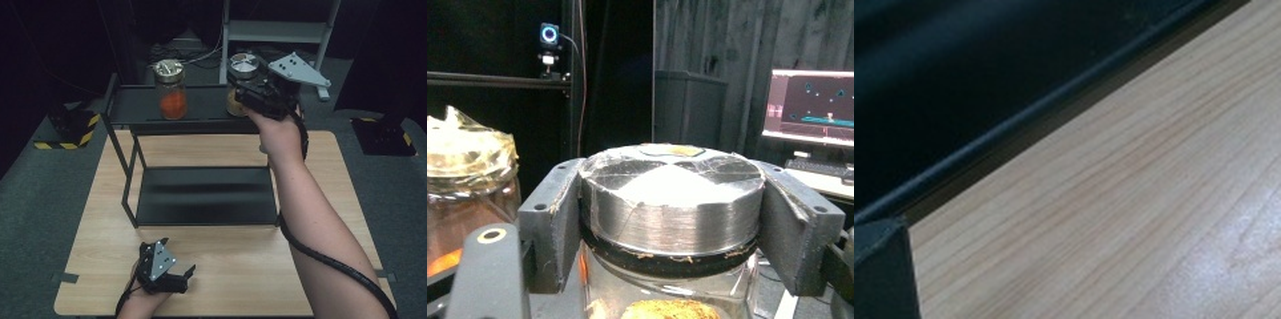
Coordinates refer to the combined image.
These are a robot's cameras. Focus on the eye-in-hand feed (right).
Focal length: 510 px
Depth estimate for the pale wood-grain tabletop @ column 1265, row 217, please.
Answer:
about 19.3 centimetres
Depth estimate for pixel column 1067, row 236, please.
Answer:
about 20.2 centimetres
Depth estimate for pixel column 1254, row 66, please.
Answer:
about 25.7 centimetres
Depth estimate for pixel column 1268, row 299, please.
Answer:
about 17.0 centimetres
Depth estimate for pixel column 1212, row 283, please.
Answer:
about 17.7 centimetres
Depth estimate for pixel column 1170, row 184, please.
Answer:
about 21.2 centimetres
